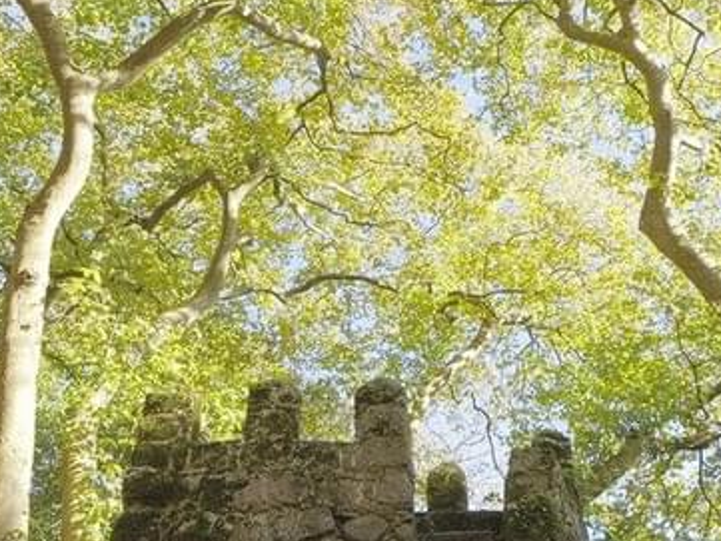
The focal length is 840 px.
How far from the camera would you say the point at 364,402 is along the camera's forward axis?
5441mm

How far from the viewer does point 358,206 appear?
1409 cm

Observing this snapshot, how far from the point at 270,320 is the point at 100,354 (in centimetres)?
652

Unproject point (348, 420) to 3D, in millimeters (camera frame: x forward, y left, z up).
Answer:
(15140, 204, -2614)

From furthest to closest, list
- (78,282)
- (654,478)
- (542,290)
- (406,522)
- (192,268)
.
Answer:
(192,268), (542,290), (654,478), (78,282), (406,522)

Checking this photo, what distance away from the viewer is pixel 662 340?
34.2 feet

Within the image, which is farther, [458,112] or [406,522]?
[458,112]

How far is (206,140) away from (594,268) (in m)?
6.47

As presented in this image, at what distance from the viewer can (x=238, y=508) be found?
5236mm

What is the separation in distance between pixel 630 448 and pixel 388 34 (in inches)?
279

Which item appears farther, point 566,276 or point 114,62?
point 566,276

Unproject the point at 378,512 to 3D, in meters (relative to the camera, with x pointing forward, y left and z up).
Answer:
(5.09, -0.11, -1.41)

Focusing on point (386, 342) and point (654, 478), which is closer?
point (654, 478)

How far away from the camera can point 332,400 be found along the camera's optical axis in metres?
15.1

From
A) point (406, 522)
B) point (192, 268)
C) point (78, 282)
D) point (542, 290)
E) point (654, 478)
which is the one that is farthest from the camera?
point (192, 268)

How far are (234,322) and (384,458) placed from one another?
9.50 metres

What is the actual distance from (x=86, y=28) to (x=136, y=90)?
1.64 metres

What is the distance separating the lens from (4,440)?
5787 millimetres

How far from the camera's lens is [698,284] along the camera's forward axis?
332 inches

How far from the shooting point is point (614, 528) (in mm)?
10024

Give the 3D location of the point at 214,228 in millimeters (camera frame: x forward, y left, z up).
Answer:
(14987, 2576, 760)

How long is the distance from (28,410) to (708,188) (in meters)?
10.3

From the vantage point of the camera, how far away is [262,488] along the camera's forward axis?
5.26 metres
